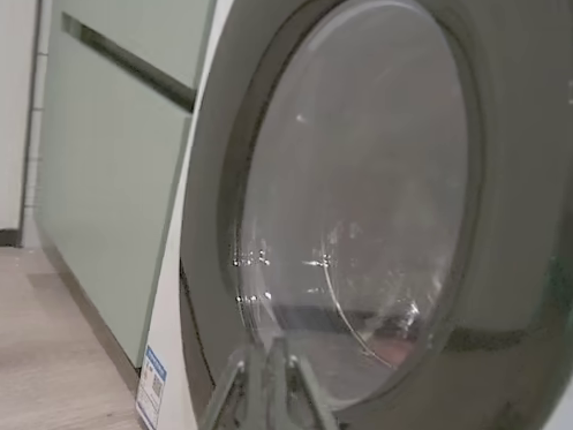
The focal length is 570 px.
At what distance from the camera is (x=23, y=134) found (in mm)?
1161

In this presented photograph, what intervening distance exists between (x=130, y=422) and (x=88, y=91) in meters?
0.536

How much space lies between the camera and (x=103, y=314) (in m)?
0.896

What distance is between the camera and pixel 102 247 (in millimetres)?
896

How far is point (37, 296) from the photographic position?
1069 millimetres

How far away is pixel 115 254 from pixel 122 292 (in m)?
0.061

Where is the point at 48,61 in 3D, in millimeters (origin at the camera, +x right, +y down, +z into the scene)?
(-461, -296, 1097)

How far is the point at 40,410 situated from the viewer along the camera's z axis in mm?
792

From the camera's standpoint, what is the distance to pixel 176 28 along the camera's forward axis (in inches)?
26.71

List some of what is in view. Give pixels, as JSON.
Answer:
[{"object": "washing machine door", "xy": [356, 198]}]

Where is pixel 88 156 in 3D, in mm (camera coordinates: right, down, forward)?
(-331, -96, 936)

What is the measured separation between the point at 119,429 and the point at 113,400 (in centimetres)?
6.9

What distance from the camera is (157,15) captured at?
71.4cm

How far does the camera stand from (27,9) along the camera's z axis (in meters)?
1.072
